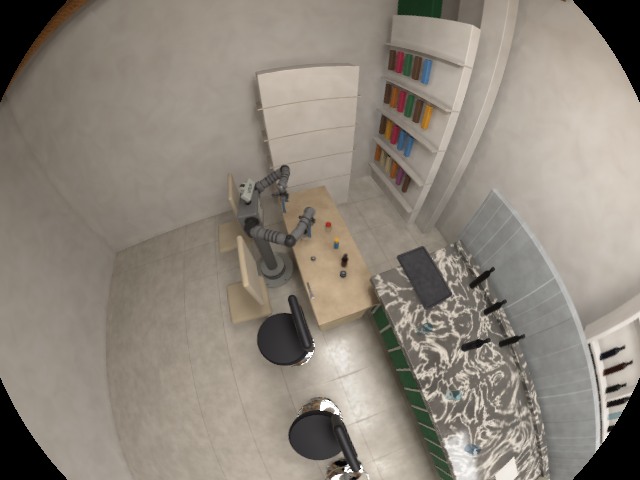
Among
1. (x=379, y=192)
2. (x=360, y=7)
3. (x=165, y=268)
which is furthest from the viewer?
(x=379, y=192)

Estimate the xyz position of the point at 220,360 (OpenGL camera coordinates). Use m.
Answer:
(-1.227, -1.486, -2.092)

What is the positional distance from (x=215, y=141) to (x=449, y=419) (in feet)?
12.475

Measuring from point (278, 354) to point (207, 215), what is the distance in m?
2.898

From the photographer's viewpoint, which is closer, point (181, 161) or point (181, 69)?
point (181, 69)

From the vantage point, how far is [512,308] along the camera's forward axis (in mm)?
1220

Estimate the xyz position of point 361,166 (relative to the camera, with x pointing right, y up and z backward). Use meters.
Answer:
(0.771, 1.366, -3.688)

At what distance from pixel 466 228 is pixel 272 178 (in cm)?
193.2

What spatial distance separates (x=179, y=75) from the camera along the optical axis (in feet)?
4.908

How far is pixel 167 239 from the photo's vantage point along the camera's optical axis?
3147 millimetres

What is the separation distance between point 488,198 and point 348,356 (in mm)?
2166

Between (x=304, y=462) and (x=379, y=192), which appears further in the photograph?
(x=379, y=192)

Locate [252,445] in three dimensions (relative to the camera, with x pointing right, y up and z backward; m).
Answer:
(-0.773, -2.354, -1.487)

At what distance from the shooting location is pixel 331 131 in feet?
7.682

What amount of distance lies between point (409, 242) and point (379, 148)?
152.8cm

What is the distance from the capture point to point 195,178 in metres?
2.715

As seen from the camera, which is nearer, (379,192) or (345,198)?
(345,198)

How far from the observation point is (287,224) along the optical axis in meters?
2.188

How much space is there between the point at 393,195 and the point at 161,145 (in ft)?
11.470

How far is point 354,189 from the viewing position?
370.7 centimetres

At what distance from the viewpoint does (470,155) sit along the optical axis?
74.50 inches

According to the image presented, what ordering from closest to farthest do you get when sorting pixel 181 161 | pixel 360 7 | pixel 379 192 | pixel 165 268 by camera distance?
pixel 360 7
pixel 181 161
pixel 165 268
pixel 379 192

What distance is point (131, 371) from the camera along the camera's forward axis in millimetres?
1783
